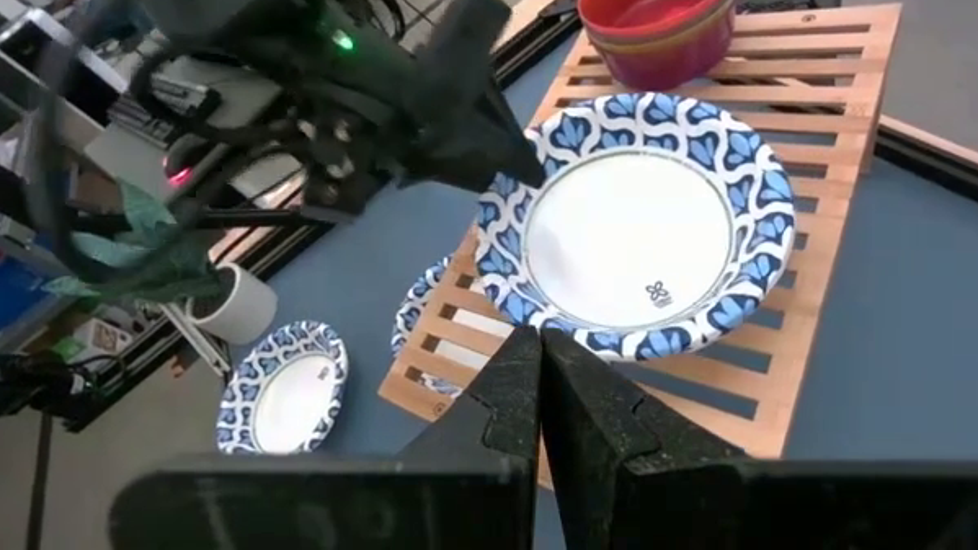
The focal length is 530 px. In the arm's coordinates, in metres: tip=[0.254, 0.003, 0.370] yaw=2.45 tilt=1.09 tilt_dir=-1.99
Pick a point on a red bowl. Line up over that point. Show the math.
Red bowl: pixel (657, 2)
Where the gripper would land: below the image
Error right in the image ~ 0.062 m
Error up in the image ~ 0.402 m
Image right, in the arm's axes = (cos(yaw), sin(yaw)) = (cos(2.45), sin(2.45)) = (-0.770, 0.638)
Image up, in the arm's axes = (-sin(yaw), cos(yaw)) = (-0.638, -0.770)
Move = error right * image right + error up * image up = 0.062 * (-0.770, 0.638) + 0.402 * (-0.638, -0.770) = (-0.304, -0.270) m
Target = tip + move = (0.254, 0.003) + (-0.304, -0.270) = (-0.050, -0.267) m
Distance to move = sqrt((-0.304)**2 + (-0.270)**2) = 0.407 m
Already lined up (within 0.02 m)? 0.407 >= 0.02, so no
